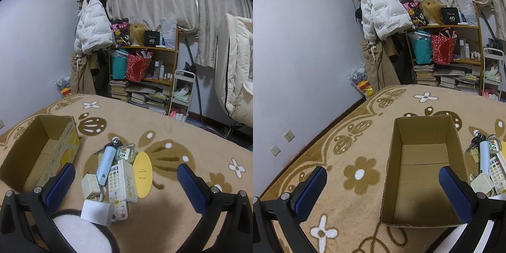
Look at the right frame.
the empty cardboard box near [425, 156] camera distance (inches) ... 13
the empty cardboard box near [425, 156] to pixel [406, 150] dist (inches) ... 2
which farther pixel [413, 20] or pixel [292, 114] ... pixel [292, 114]
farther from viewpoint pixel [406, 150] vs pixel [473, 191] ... pixel [406, 150]
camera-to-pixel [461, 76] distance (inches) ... 38
